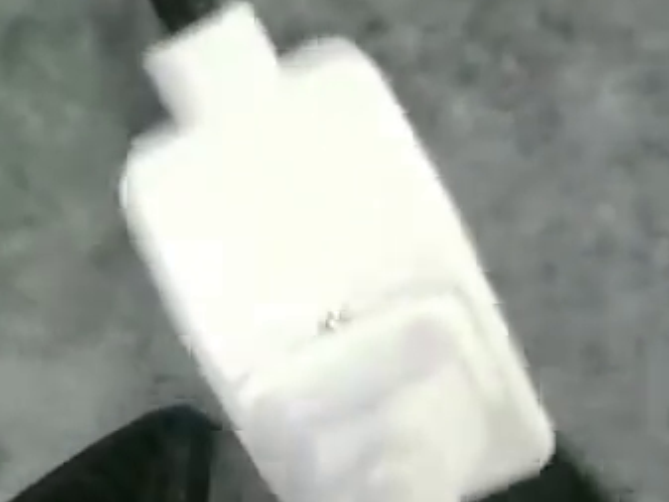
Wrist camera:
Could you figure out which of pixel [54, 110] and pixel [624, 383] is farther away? pixel [624, 383]
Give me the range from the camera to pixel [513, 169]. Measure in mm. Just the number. 100
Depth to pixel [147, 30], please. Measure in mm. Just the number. 90
